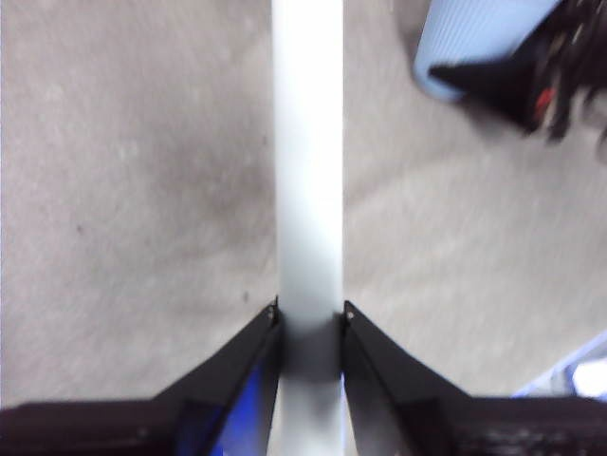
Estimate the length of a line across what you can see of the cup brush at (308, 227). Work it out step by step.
Real span ≈ 1.8 cm
Edges: (276, 228), (343, 227)
Span in the image = sqrt((343 - 276)^2 + (228 - 227)^2) = 67 px
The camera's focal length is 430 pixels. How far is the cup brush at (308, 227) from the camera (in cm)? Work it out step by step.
Distance = focal length * real span / span in the image = 430 * 1.8 / 67 = 11.6 cm
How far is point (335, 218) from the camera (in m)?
0.113
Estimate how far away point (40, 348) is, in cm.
27.6
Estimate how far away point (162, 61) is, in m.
0.343
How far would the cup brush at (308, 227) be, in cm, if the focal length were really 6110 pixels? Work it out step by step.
Distance = focal length * real span / span in the image = 6110 * 1.8 / 67 = 164.1 cm
